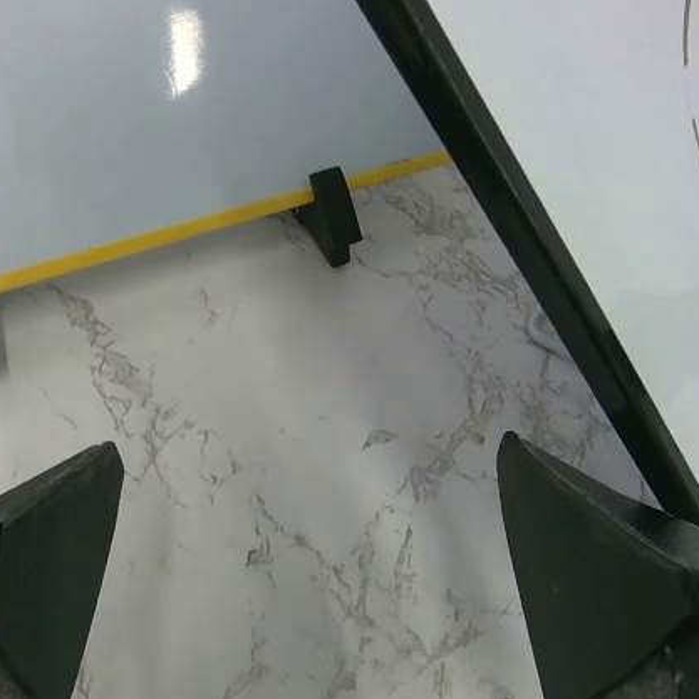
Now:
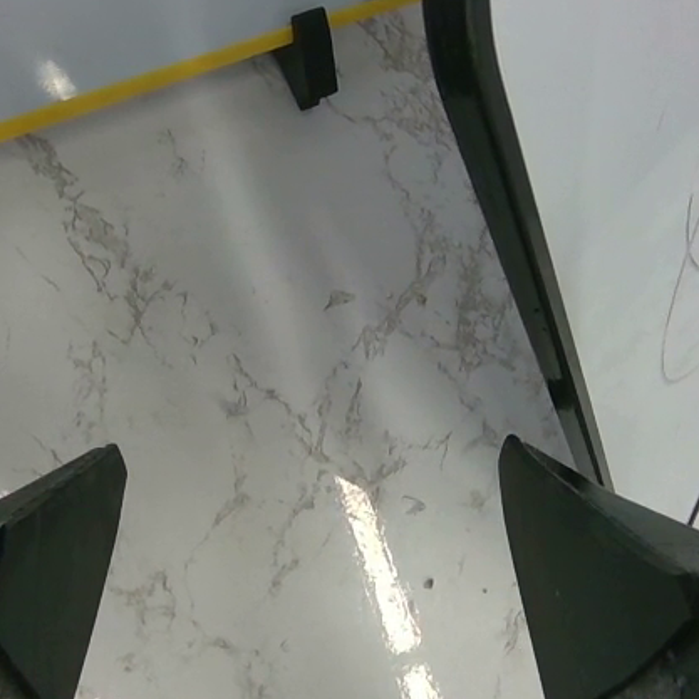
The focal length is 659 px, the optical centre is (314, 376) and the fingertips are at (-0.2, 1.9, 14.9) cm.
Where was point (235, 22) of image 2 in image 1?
[257, 184]
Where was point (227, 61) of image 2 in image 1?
[248, 217]
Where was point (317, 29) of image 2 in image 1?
[335, 187]
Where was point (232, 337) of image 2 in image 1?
[255, 476]
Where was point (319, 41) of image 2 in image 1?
[338, 197]
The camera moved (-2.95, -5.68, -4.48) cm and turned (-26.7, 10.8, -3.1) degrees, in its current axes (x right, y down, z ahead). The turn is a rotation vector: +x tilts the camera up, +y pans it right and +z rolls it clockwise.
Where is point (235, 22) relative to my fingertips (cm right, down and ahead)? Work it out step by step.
In image 1: (257, 184)
Lens distortion: small
Without the rotation = (257, 184) rotated by (26.7, -10.8, 3.1) degrees = (111, -266)
Disparity in y = -266 - 22 = -288 px
Pixels from centre = -266 - 376 = -642 px
Depth = (focal length * move down - pixels from centre * move ahead) / disparity = (659 * (-5.68) - (-642) * (-4.48)) / (-288) = (-3743.12 - 2876.16) / (-288) = -6619.28 / (-288) = 23.0 cm
Right of the camera ≈ -2.8 cm
Down from the camera ≈ -12.5 cm
From the fingertips = (right, down, depth) - fingertips = (-2.8, -12.5, 23.0) - (-0.2, 1.9, 14.9) = (-2.6, -14.4, 8.1) cm
Between the fingers? no
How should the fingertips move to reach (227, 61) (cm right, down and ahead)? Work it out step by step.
In image 1: (248, 217)
Lens distortion: small
Without the rotation = (248, 217) rotated by (26.7, -10.8, 3.1) degrees = (100, -210)
Disparity in y = -210 - 61 = -271 px
Pixels from centre = -210 - 376 = -586 px
Depth = (focal length * move down - pixels from centre * move ahead) / disparity = (659 * (-5.68) - (-586) * (-4.48)) / (-271) = (-3743.12 - 2625.28) / (-271) = -6368.4 / (-271) = 23.5 cm
Right of the camera ≈ -3.2 cm
Down from the camera ≈ -11.4 cm
From the fingertips = (right, down, depth) - fingertips = (-3.2, -11.4, 23.5) - (-0.2, 1.9, 14.9) = (-3.0, -13.3, 8.6) cm
Between the fingers? no
